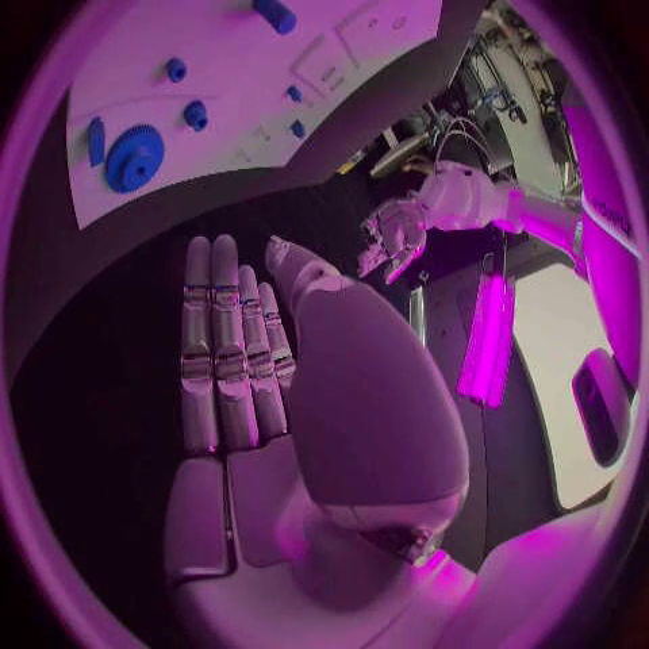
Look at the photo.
dist the spot at pixel (x=176, y=214) to the spot at pixel (x=395, y=156)?
(1) 906 millimeters
(2) 1625 millimeters
(3) 2914 millimeters

2

From the camera, how far is the spot at pixel (x=395, y=156)?
(1) 1192 millimeters
(2) 742 millimeters

1

depth check: the spot at pixel (x=276, y=143) vs the spot at pixel (x=265, y=133), which is farther
(1) the spot at pixel (x=265, y=133)
(2) the spot at pixel (x=276, y=143)

2

